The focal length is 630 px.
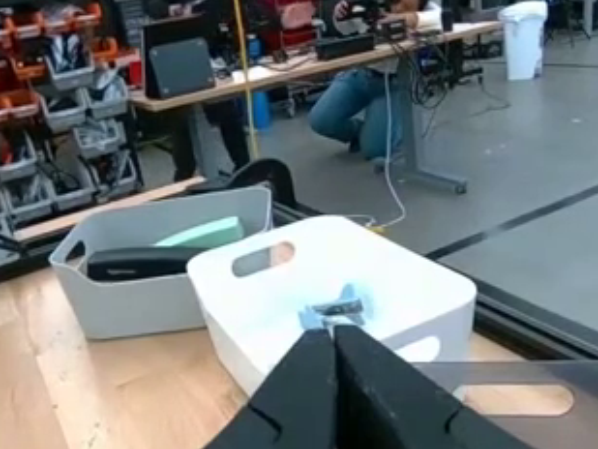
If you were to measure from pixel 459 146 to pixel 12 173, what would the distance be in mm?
2526

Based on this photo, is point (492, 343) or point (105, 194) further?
point (105, 194)

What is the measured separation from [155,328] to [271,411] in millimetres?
493

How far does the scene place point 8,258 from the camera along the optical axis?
72.3 cm

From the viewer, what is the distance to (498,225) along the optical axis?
8.645 ft

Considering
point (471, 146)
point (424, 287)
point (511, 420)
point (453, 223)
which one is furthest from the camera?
point (471, 146)

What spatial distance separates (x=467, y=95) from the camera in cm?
482.2

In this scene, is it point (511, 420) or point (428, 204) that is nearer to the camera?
point (511, 420)

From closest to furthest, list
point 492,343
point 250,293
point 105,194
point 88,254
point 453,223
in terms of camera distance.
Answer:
point 492,343 < point 250,293 < point 88,254 < point 105,194 < point 453,223

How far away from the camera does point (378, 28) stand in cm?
286.4

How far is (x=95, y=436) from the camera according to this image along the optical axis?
0.43 m

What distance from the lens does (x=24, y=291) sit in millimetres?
681

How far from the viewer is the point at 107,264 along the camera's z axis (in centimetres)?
56.7

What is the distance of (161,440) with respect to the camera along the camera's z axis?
41.4cm

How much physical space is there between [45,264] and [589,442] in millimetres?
617

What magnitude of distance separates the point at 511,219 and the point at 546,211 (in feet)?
0.51

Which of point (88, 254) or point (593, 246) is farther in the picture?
point (593, 246)

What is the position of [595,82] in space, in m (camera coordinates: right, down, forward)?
(2.110, -1.014, 4.622)

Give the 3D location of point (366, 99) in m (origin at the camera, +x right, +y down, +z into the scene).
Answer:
(0.343, -0.640, 3.286)

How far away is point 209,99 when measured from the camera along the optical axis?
92.56 inches

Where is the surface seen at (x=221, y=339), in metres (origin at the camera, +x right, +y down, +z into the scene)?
(-0.057, 0.084, 0.454)

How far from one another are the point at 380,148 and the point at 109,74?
156.1cm

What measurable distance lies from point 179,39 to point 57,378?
6.527 feet
